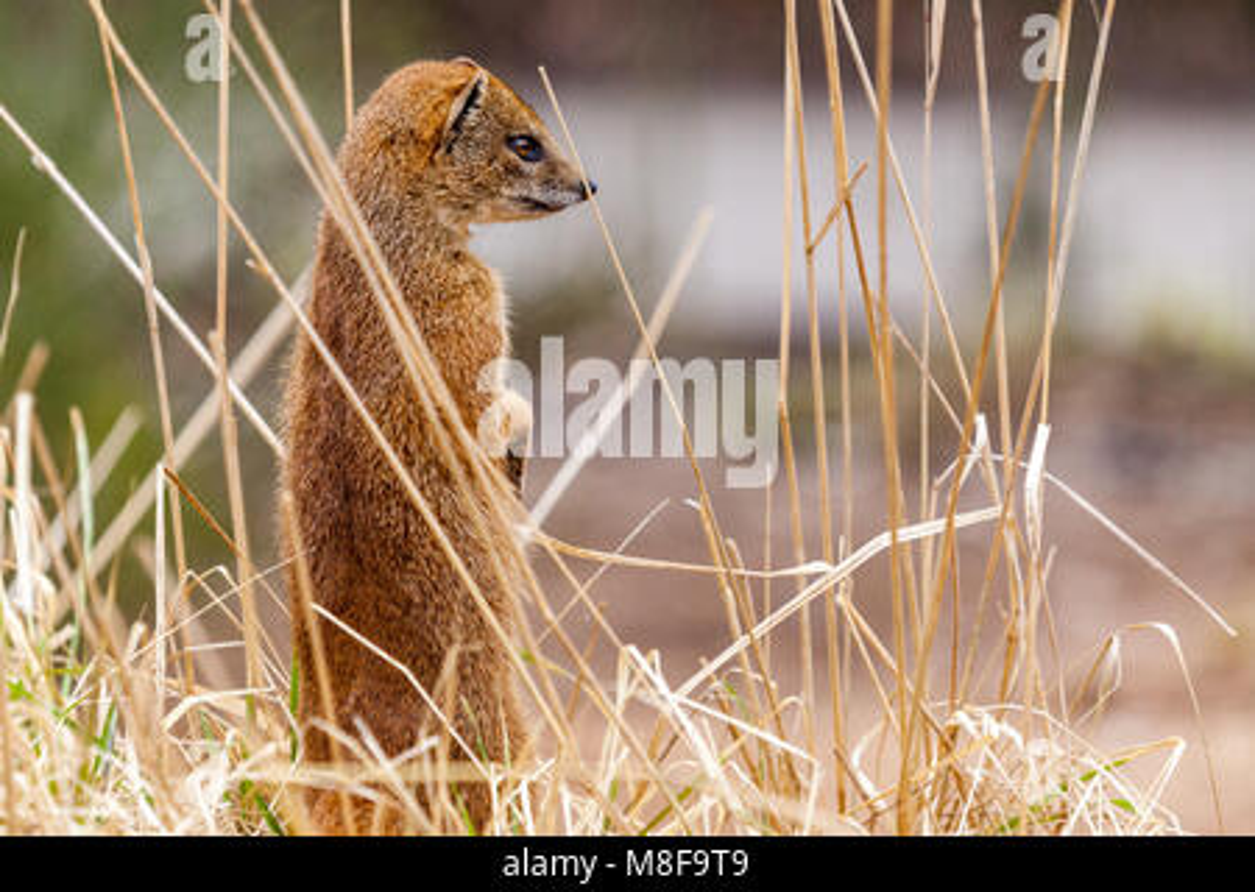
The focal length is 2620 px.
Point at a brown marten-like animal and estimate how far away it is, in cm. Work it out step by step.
Location: (333, 455)
Edges: (361, 829), (444, 65)
Size in pixels = √((444 - 361)² + (829 - 65)²) = 768 px
Real size ≈ 26.0 cm
Depth = focal length × real size / size in pixels = 2620 × 26.0 / 768 = 88.7 cm
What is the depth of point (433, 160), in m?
0.920
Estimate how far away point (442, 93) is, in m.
0.933
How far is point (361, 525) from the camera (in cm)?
86.1
